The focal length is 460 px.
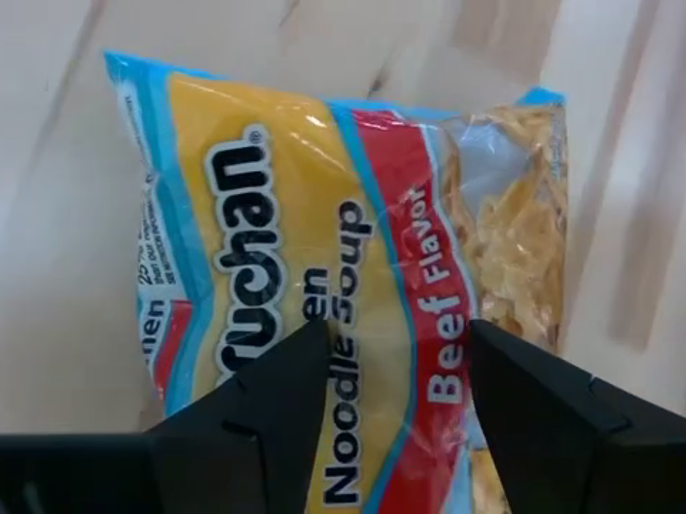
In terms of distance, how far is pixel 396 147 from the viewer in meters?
0.097

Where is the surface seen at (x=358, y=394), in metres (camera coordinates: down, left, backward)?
(0.030, -0.003, -0.100)

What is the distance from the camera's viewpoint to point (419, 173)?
98 mm

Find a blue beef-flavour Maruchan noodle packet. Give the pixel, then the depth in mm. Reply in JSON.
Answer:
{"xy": [317, 186], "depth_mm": 95}

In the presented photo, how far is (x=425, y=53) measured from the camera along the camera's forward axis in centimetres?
12.8

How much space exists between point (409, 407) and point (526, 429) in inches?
1.22

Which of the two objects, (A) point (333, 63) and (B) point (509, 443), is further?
(A) point (333, 63)

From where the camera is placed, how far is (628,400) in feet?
0.219

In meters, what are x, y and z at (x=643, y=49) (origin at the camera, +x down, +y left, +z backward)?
(-0.068, -0.098, -0.149)

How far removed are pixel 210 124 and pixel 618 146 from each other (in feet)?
0.429

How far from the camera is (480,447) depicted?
106 millimetres

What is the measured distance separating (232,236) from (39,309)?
53 mm

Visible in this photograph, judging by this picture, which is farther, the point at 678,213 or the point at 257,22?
the point at 678,213

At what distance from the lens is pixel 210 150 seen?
0.093 m

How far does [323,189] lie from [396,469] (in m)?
0.063

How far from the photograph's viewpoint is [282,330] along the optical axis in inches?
3.80

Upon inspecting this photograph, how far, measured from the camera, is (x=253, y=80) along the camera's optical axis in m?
0.116

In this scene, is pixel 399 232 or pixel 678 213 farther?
pixel 678 213
